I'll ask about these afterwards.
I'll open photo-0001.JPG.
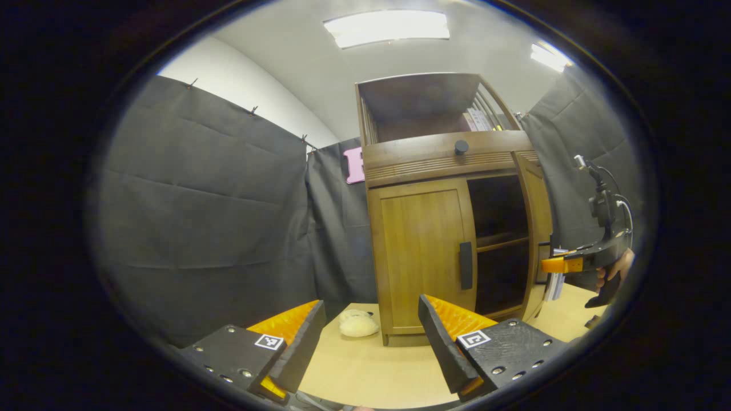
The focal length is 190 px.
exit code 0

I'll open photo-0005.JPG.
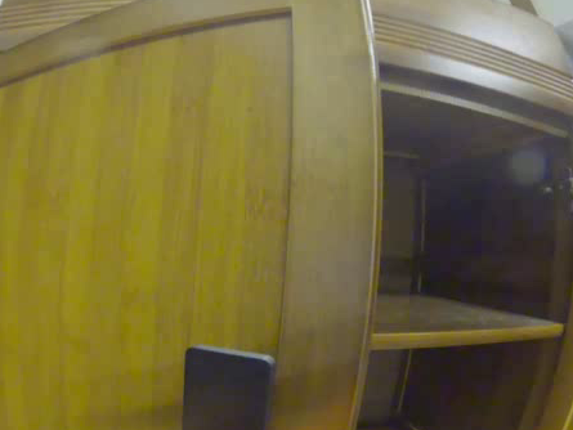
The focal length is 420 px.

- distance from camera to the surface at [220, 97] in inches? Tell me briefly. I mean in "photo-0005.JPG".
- About 6.8 inches.
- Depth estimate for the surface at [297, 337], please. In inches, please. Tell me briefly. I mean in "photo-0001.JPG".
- 3.1 inches.
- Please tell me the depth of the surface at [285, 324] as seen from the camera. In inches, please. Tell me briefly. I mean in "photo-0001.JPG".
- 3.5 inches or so.
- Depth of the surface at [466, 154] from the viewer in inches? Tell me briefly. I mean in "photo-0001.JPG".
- 16.8 inches.
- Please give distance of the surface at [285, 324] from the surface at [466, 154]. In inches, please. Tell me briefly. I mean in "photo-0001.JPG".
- Roughly 21.1 inches in a straight line.
